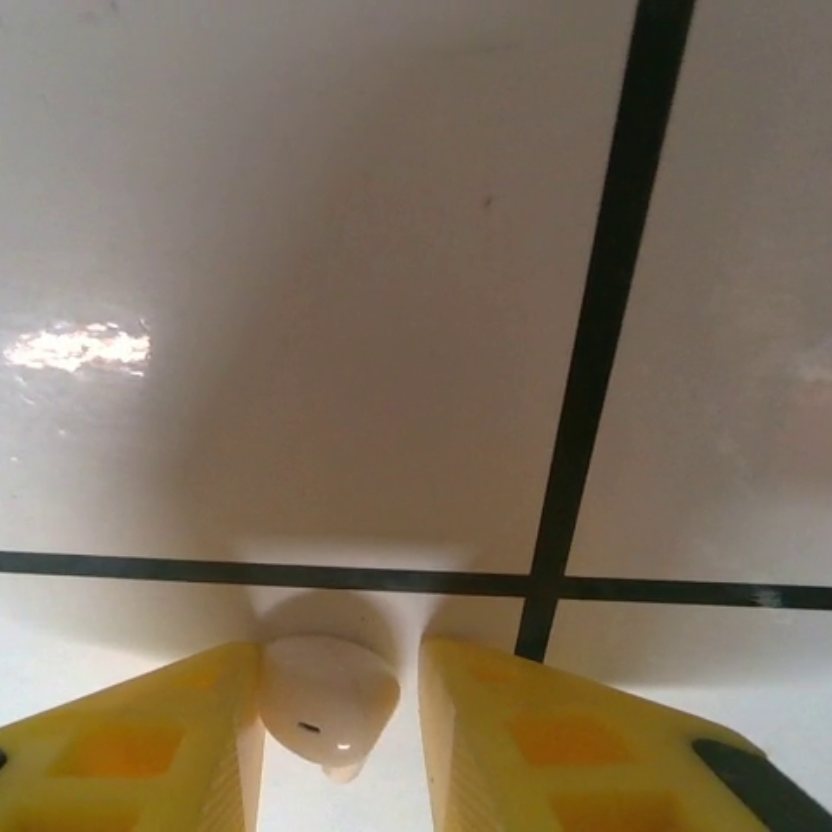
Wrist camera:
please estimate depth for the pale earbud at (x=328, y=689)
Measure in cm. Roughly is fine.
around 8 cm
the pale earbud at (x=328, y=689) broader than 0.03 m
nope
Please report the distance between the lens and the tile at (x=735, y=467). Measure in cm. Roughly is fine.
around 7 cm
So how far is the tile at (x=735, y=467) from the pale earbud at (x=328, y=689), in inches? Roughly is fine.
around 2 in
